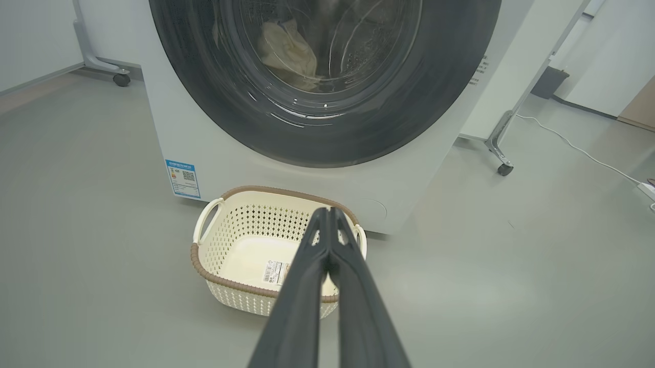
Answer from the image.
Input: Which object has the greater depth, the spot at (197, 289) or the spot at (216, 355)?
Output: The spot at (197, 289)
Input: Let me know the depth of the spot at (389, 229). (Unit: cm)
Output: 65.1cm
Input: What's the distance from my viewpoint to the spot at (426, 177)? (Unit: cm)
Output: 53.2cm
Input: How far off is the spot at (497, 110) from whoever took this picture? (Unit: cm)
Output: 112.6cm
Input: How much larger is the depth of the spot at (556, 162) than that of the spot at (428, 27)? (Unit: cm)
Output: 100.2cm
